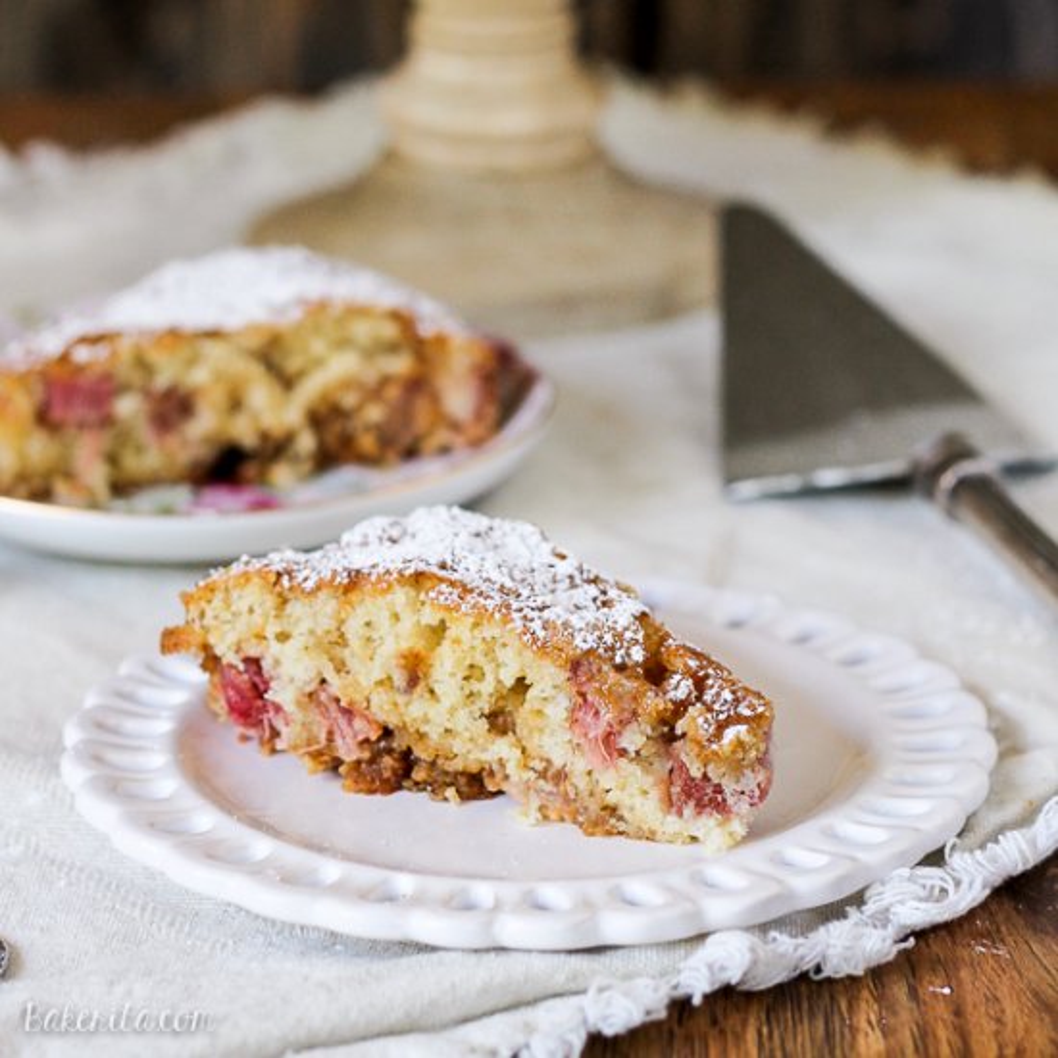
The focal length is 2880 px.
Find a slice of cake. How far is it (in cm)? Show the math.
Position in the image: (479, 676)
Opposite edges: (185, 595), (768, 756)
Apparent span = √((768 - 185)² + (756 - 595)²) = 605 px
Actual span ≈ 12.1 cm
Depth = focal length × actual span / apparent span = 2880 × 12.1 / 605 = 57.6 cm
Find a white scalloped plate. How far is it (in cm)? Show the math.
Position in the image: (554, 876)
Opposite edges: (93, 822), (985, 776)
Apparent span = √((985 - 93)² + (822 - 776)²) = 893 px
Actual span ≈ 17.3 cm
Depth = focal length × actual span / apparent span = 2880 × 17.3 / 893 = 55.8 cm
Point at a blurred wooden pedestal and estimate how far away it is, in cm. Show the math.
Position in the image: (518, 241)
Opposite edges: (268, 218), (714, 268)
Apparent span = √((714 - 268)² + (268 - 218)²) = 449 px
Actual span ≈ 15.1 cm
Depth = focal length × actual span / apparent span = 2880 × 15.1 / 449 = 96.9 cm
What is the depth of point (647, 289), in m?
0.94
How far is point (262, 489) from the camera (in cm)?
77.4
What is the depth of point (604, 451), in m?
0.83
